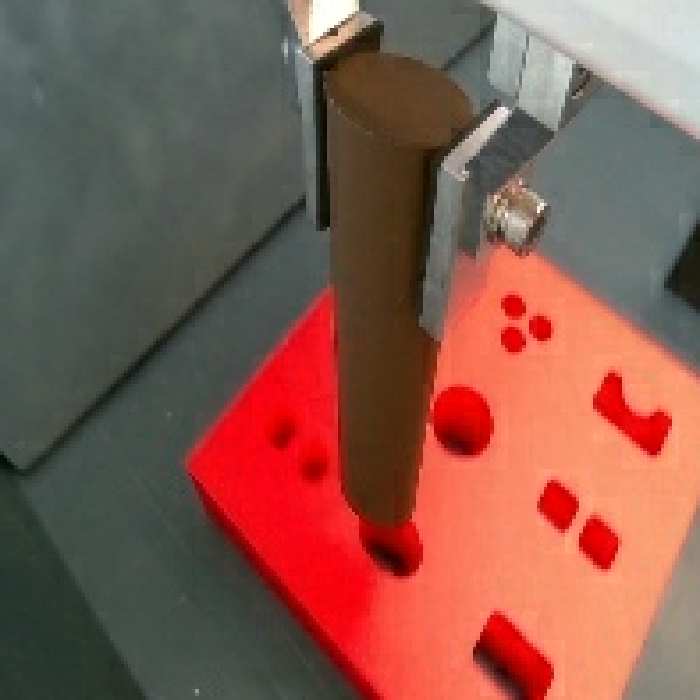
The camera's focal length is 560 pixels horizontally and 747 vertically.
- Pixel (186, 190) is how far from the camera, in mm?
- Roughly 402mm
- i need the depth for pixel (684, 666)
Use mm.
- Roughly 310mm
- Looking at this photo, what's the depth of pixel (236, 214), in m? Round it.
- Roughly 0.42m
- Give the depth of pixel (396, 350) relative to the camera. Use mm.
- Roughly 158mm
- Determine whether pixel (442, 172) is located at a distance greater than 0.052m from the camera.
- Yes
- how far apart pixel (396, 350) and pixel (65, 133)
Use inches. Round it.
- Roughly 12in
